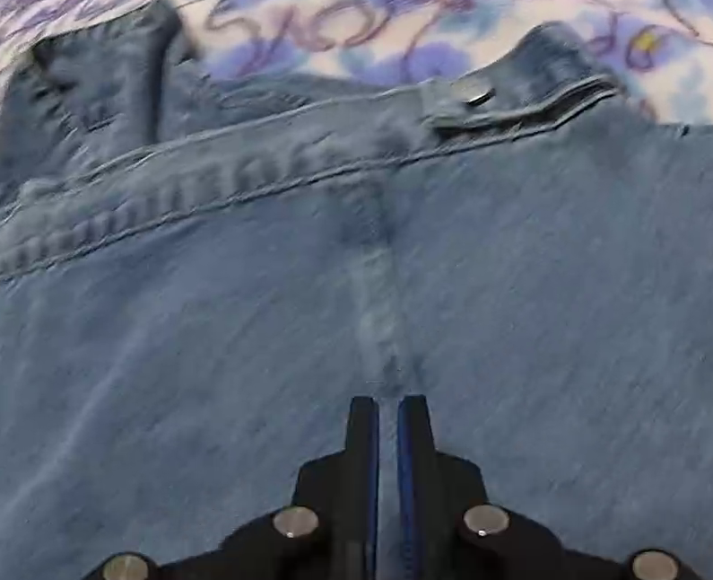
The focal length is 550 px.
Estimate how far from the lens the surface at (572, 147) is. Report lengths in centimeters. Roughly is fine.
Approximately 20 cm.

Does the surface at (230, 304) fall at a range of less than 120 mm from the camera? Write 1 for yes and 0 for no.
0

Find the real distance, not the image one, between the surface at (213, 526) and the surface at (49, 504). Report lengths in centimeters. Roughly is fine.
Approximately 8 cm.

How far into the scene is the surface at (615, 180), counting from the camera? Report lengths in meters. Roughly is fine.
Approximately 0.19 m.

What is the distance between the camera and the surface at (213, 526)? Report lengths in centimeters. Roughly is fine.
Approximately 17 cm.

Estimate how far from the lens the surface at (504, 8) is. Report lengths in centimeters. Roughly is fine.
Approximately 24 cm.

